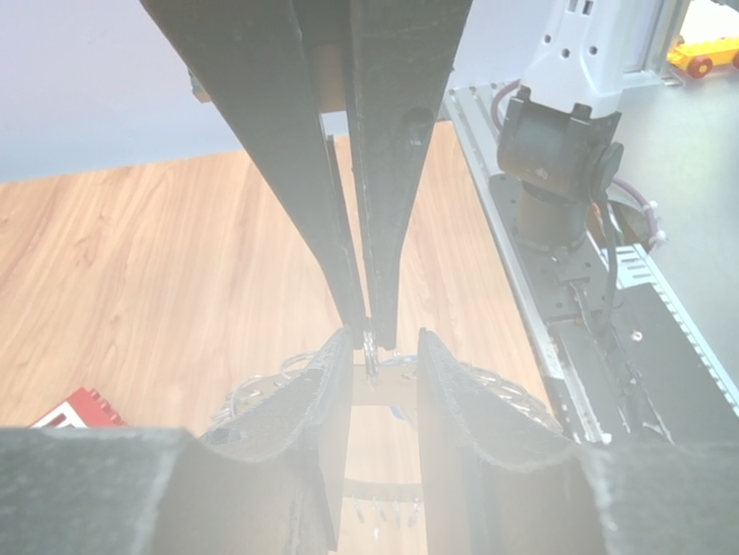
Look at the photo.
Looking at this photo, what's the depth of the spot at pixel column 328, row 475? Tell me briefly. Somewhere near 9.2 centimeters.
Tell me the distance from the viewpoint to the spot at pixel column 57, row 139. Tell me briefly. I'd say 70.0 centimeters.
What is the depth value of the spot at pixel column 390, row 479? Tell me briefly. About 34.5 centimeters.
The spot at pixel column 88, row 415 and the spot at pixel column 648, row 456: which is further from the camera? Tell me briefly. The spot at pixel column 88, row 415 is farther.
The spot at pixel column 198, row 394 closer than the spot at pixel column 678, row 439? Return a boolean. False
